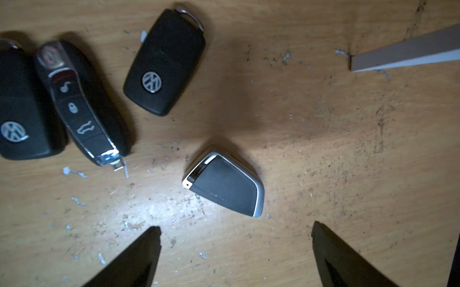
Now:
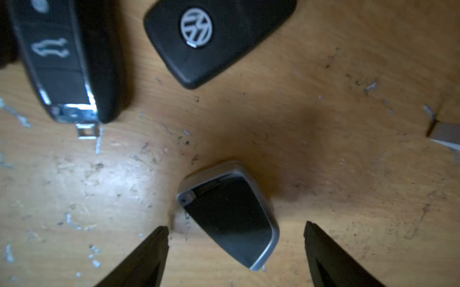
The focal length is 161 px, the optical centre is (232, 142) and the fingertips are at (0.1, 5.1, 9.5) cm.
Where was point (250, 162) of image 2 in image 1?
[224, 144]
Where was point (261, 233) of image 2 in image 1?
[248, 189]
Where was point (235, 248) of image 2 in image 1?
[237, 206]
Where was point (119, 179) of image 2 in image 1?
[146, 188]
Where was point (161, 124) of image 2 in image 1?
[158, 144]
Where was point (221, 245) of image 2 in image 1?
[225, 206]
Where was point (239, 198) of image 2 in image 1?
[223, 170]
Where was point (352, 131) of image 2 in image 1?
[287, 93]
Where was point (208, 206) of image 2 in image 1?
[205, 183]
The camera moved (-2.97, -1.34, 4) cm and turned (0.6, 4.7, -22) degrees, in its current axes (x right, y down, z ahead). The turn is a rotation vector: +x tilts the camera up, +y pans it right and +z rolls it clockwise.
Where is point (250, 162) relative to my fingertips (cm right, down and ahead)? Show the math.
Same point in image 1: (224, 144)
Lens distortion: small
Corrected for the turn = (224, 144) rotated by (-0.6, -4.7, 22) degrees = (211, 140)
Shift in x = 211 - 250 = -39 px
Pixels from centre = 211 - 232 = -21 px
Depth = (focal length * move right - pixels from centre * move ahead) / shift = (161 * (-2.97) - (-21) * 4) / (-39) = (-478.17 - (-84)) / (-39) = -394.17 / (-39) = 10.1 cm
Right of the camera = (x - centre x) * depth / focal length = (250 - 232) * 10.1 / 161 = 1.1 cm
Down from the camera = (y - centre y) * depth / focal length = (162 - 142) * 10.1 / 161 = 1.3 cm
From the fingertips = (right, down, depth) - fingertips = (1.1, 1.3, 10.1) - (0.1, 5.1, 9.5) = (1.0, -3.8, 0.6) cm
Is that point where the fingertips would close? no
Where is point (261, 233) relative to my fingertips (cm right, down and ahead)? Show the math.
Same point in image 1: (248, 189)
Lens distortion: small
Corrected for the turn = (248, 189) rotated by (-0.6, -4.7, 22) degrees = (216, 191)
Shift in x = 216 - 261 = -45 px
Pixels from centre = 216 - 232 = -16 px
Depth = (focal length * move right - pixels from centre * move ahead) / shift = (161 * (-2.97) - (-16) * 4) / (-45) = (-478.17 - (-64)) / (-45) = -414.17 / (-45) = 9.2 cm
Right of the camera ~ 1.6 cm
Down from the camera ~ 4.9 cm
From the fingertips = (right, down, depth) - fingertips = (1.6, 4.9, 9.2) - (0.1, 5.1, 9.5) = (1.5, -0.2, -0.3) cm
Is that point where the fingertips would close? yes
